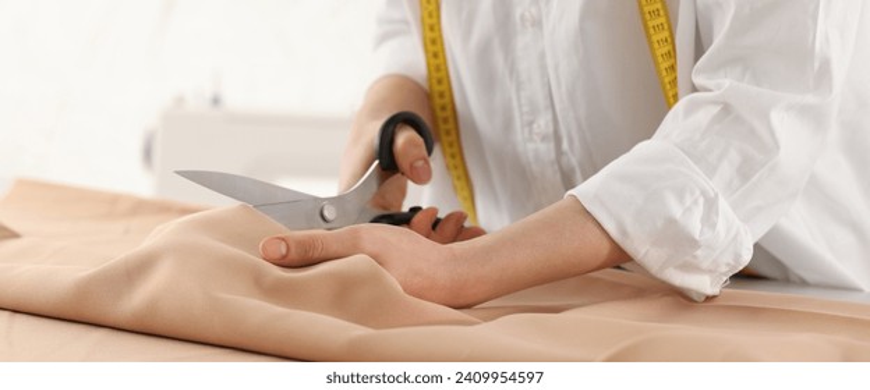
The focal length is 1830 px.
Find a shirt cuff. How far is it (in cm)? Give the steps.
Pixel: (668, 217)
Opposite edges: (604, 167), (736, 272)
Size in the image = sqrt((736 - 604)**2 + (272 - 167)**2) = 169 px
Actual size ~ 12.5 cm
Distance = focal length * actual size / size in the image = 1830 * 12.5 / 169 = 135.4 cm
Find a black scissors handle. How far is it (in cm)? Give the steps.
Pixel: (391, 158)
Opposite edges: (398, 224), (402, 112)
Size in the image = sqrt((402 - 398)**2 + (224 - 112)**2) = 112 px
Actual size ~ 9.7 cm
Distance = focal length * actual size / size in the image = 1830 * 9.7 / 112 = 158.5 cm
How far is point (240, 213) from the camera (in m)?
1.375
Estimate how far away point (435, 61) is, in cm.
177.8
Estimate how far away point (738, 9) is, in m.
1.408
